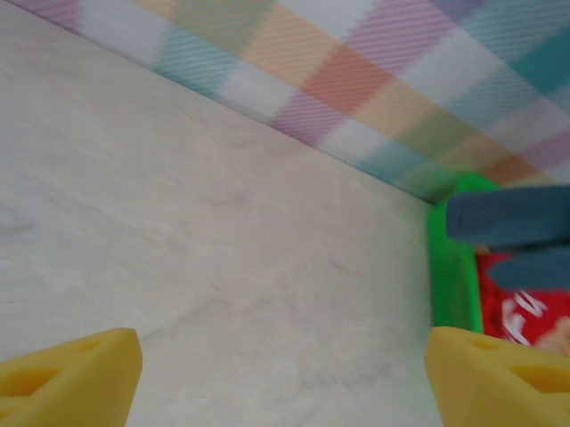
Question: For this image, determine the depth of the green basket located at column 454, row 267.
Answer: 54.5 cm

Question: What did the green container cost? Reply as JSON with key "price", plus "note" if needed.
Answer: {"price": null, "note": "can't tell from the photo"}

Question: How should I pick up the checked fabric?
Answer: Pinch a loose fold gently and lift it slowly so it doesn't drag other things along.

Question: Out of point column 460, row 120 and point column 140, row 399, which one is the farther away?
Answer: Point column 460, row 120

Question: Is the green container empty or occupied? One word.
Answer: Occupied

Question: Which has more distance from the camera: the point located at column 525, row 307 or point column 234, row 207?
Answer: The point located at column 525, row 307

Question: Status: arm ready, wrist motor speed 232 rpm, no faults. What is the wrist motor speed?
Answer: It's 232 rpm.

Question: Point column 300, row 177 — depth?
Answer: 52.2 cm

